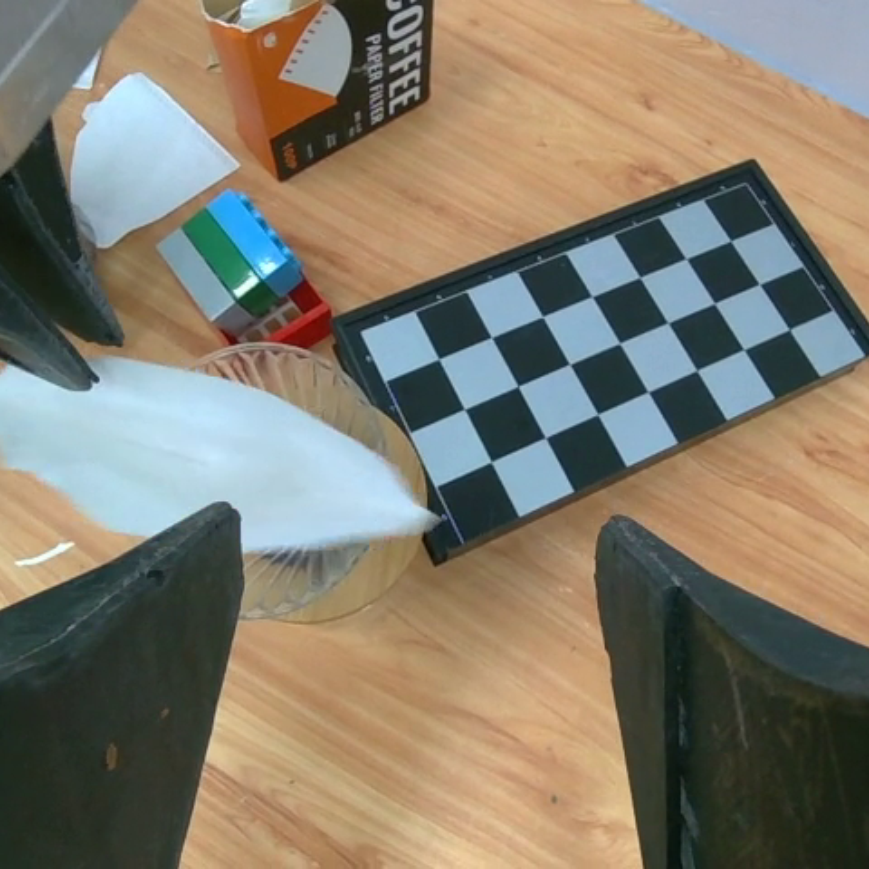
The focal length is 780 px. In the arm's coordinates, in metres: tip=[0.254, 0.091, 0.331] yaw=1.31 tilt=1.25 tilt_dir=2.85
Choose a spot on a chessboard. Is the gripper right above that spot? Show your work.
Chessboard: at (565, 361)
Where the gripper would land: (391, 660)
Gap right in the picture ≈ 0.102 m
Gap up in the picture ≈ 0.173 m
Picture right, in the arm's axes = (cos(yaw), sin(yaw)) = (cos(1.31), sin(1.31)) = (0.258, 0.966)
Picture up, in the arm's axes = (-sin(yaw), cos(yaw)) = (-0.966, 0.258)
Move = gap right × picture right + gap up × picture up = 0.102 × (0.258, 0.966) + 0.173 × (-0.966, 0.258) = (-0.141, 0.143) m
Goal = tip + move = (0.254, 0.091) + (-0.141, 0.143) = (0.113, 0.234) m
Length of the move = √((-0.141)² + 0.143²) = 0.201 m
Lined up (within 0.02 m)? 0.201 ≥ 0.02, so no
